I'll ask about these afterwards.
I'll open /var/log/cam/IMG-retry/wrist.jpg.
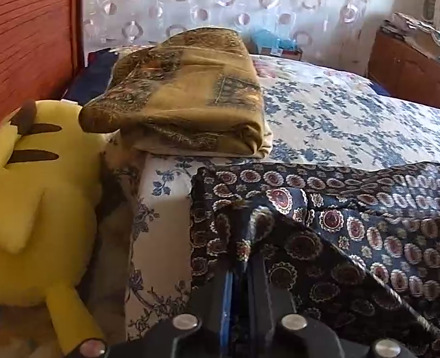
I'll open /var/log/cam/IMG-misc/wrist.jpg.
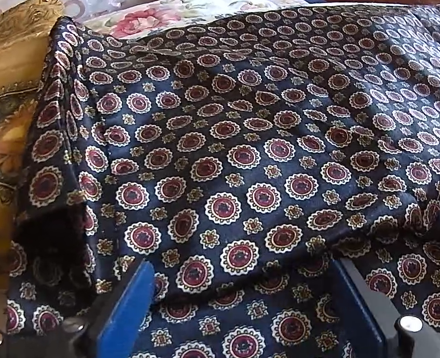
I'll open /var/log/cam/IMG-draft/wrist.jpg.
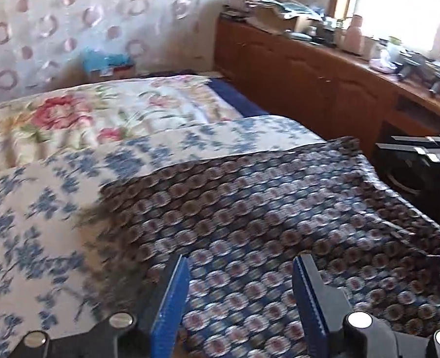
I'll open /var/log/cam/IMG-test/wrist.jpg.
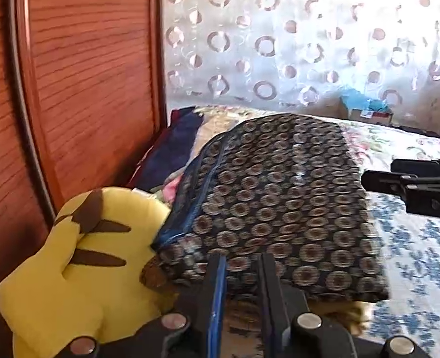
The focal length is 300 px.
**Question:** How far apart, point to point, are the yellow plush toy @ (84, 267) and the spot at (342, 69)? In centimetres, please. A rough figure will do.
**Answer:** 199

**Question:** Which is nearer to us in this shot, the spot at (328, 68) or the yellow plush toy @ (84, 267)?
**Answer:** yellow plush toy @ (84, 267)

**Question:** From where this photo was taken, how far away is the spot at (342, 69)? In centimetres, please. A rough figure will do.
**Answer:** 184

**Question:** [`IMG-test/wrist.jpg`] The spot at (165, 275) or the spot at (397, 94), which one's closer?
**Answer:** spot at (165, 275)

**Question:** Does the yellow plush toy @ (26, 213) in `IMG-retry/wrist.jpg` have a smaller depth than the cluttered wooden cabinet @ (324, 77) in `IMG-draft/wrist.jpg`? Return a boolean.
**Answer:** true

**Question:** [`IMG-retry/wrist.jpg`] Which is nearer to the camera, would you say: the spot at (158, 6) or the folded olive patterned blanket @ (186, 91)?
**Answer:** folded olive patterned blanket @ (186, 91)

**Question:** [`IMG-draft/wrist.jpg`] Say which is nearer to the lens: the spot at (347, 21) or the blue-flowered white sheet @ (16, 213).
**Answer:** blue-flowered white sheet @ (16, 213)

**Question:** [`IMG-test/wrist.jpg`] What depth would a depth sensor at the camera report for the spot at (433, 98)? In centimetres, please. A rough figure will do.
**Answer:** 174

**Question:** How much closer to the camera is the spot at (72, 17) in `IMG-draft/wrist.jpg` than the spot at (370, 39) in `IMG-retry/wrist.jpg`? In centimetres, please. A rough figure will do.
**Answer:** 47

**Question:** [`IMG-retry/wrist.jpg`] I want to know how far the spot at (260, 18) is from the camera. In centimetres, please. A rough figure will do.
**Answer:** 195

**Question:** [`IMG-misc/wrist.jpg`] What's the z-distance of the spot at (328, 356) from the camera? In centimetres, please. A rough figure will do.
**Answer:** 10

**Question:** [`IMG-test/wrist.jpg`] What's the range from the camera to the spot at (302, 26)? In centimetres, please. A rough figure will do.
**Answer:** 175

